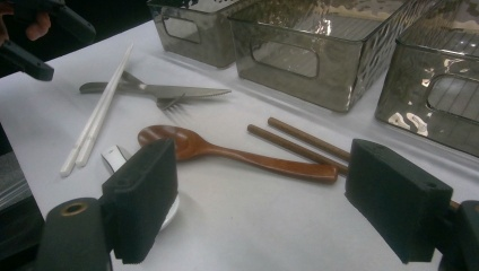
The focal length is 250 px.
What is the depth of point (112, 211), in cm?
6.4
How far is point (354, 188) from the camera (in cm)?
9.4
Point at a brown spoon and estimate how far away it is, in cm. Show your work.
Pixel: (192, 146)
Endpoints: (138, 133), (334, 182)
Apparent size = √((334 − 138)² + (182 − 133)²) = 202 px
Physical size ≈ 18.2 cm
Depth = focal length × physical size / apparent size = 250 × 18.2 / 202 = 22.5 cm
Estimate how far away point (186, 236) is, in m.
0.177
